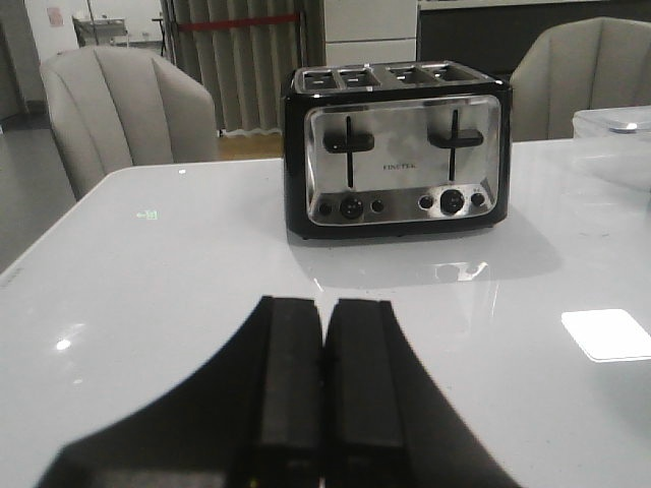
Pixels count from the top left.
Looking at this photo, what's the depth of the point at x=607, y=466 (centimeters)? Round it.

~30 cm

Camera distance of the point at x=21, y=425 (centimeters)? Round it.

~35 cm

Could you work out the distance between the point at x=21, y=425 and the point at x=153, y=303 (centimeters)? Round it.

~16 cm

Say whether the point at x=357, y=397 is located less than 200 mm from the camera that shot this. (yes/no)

Yes

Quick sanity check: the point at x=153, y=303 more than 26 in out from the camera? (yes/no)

No

